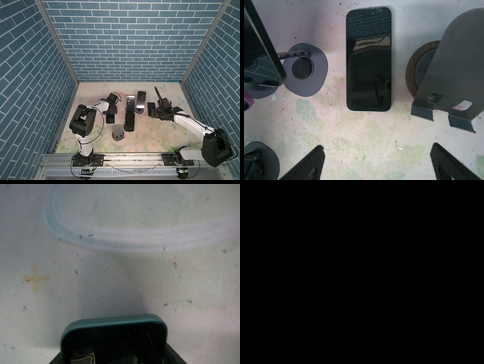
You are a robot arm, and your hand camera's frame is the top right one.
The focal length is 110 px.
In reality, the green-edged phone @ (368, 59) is 7 cm wide.
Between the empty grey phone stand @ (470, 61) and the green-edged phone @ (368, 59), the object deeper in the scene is the green-edged phone.
